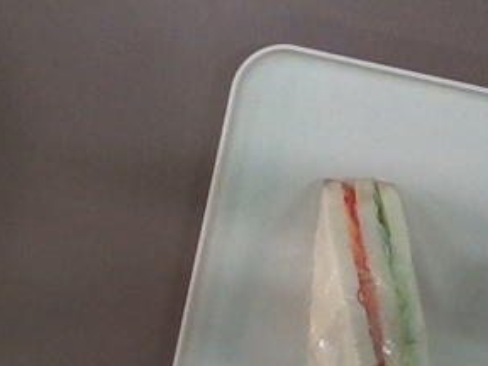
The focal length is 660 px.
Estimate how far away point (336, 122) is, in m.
0.42
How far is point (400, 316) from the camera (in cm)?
34.8
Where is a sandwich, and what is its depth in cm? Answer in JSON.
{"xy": [368, 331], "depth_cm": 34.1}
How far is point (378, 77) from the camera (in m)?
0.42
